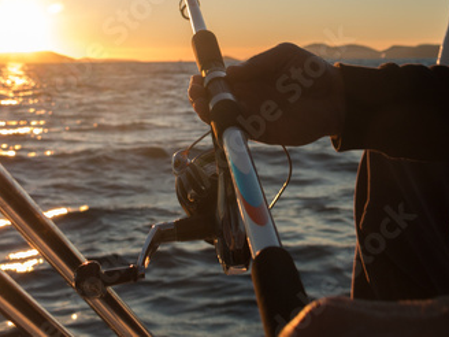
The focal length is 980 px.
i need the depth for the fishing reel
The camera is 80.2 cm from the fishing reel.
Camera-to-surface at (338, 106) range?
The camera is 89.2 cm from the surface at (338, 106).
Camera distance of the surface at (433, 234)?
Around 94.6 cm.
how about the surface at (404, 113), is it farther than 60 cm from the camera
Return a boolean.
true
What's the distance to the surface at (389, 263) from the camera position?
Looks like 94.8 cm.
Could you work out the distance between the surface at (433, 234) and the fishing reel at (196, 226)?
25.9 cm
